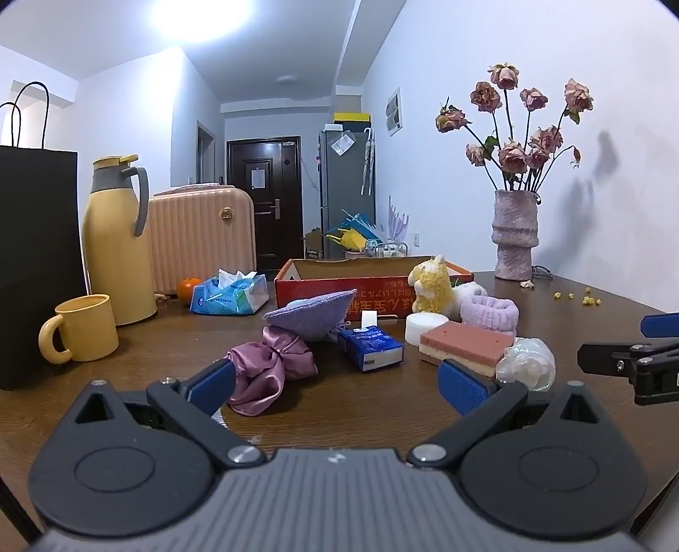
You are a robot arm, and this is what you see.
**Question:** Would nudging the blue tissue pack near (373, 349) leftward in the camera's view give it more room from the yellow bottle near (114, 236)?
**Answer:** no

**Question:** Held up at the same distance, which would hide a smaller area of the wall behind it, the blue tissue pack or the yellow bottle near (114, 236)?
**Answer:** the blue tissue pack

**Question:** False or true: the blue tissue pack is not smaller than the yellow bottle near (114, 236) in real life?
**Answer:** false

